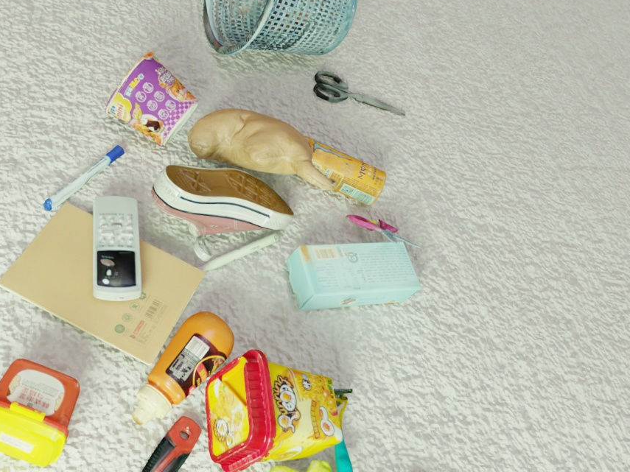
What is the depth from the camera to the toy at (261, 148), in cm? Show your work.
Opposite edges: (187, 142), (330, 179)
Actual size across the line of sight: about 20.6 cm
Size in pixels = sqrt((330 - 187)^2 + (179 - 142)^2) = 148 px
Focal length: about 680 px
Distance = focal length * actual size / size in pixels = 680 * 20.6 / 148 = 94.6 cm
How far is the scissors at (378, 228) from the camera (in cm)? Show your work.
Opposite edges: (348, 214), (419, 247)
Actual size across the line of sight: about 11.2 cm
Size in pixels = sqrt((419 - 348)^2 + (247 - 214)^2) = 78 px
Distance = focal length * actual size / size in pixels = 680 * 11.2 / 78 = 97.6 cm
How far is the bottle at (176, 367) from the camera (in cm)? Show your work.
Opposite edges: (220, 317), (140, 424)
Actual size across the line of sight: about 15.3 cm
Size in pixels = sqrt((220 - 140)^2 + (424 - 317)^2) = 134 px
Distance = focal length * actual size / size in pixels = 680 * 15.3 / 134 = 77.6 cm
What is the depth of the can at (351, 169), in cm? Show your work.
Opposite edges: (312, 158), (382, 189)
Actual size across the line of sight: about 11.7 cm
Size in pixels = sqrt((382 - 312)^2 + (189 - 158)^2) = 77 px
Distance = focal length * actual size / size in pixels = 680 * 11.7 / 77 = 103.3 cm
